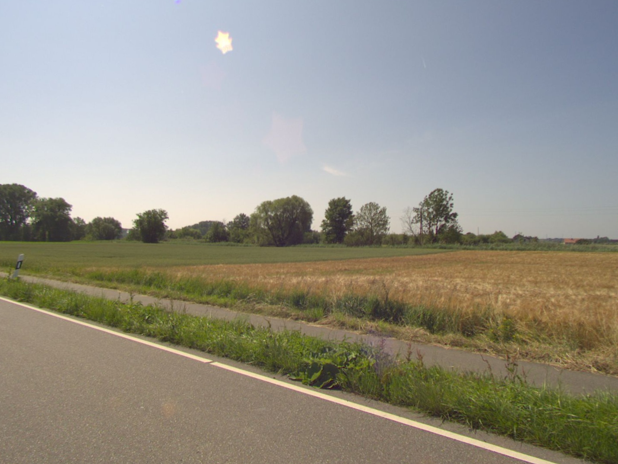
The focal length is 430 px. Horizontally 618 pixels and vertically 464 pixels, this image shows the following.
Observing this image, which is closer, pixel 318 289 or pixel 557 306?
pixel 557 306

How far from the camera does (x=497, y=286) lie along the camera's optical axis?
1288 centimetres

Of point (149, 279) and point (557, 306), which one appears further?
point (149, 279)

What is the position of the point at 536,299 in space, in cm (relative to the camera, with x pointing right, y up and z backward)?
(528, -151, -1048)

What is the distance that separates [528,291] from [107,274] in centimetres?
1551

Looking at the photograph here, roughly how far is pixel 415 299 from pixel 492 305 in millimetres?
1581

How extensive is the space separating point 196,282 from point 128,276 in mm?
3859

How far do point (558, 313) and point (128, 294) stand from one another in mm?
11936

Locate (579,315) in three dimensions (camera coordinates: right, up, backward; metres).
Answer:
(4.84, -1.46, -8.12)

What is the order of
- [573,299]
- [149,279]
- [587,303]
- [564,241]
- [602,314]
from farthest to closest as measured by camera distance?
[564,241] > [149,279] > [573,299] > [587,303] > [602,314]

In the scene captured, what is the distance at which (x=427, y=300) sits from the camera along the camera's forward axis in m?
9.86

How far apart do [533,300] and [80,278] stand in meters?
16.9

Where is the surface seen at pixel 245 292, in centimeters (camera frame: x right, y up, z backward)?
(-184, -167, -1225)

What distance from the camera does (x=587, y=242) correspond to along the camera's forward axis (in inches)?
3159

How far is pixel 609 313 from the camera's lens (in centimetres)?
815

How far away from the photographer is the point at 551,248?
7529cm

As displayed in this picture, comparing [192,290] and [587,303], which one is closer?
[587,303]

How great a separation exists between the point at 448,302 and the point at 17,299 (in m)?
10.4

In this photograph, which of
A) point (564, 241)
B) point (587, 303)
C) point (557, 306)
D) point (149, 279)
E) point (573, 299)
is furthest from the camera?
point (564, 241)

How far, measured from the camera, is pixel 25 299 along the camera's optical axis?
401 inches

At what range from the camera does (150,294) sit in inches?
531

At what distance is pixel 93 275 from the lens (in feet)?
58.2

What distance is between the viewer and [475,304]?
936 centimetres
